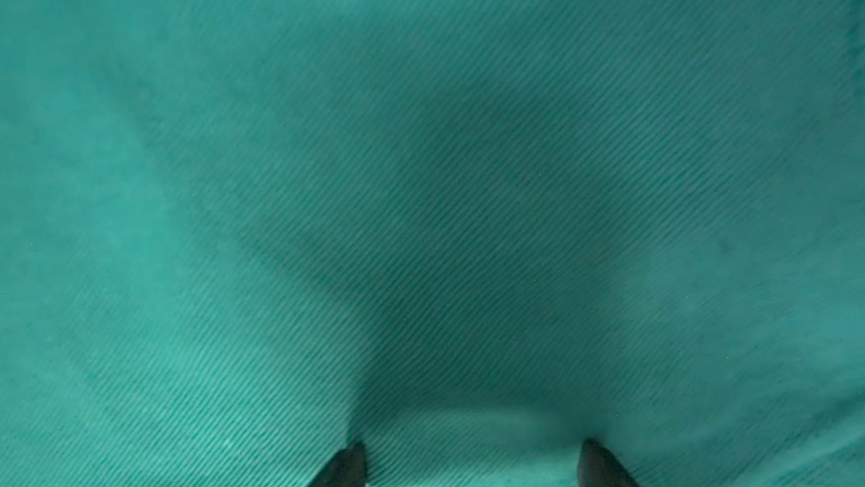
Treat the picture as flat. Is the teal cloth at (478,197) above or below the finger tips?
above
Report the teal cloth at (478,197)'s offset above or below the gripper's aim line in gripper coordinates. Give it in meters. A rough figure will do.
0.06 up
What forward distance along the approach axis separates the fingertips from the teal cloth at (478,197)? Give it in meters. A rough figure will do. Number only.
0.02
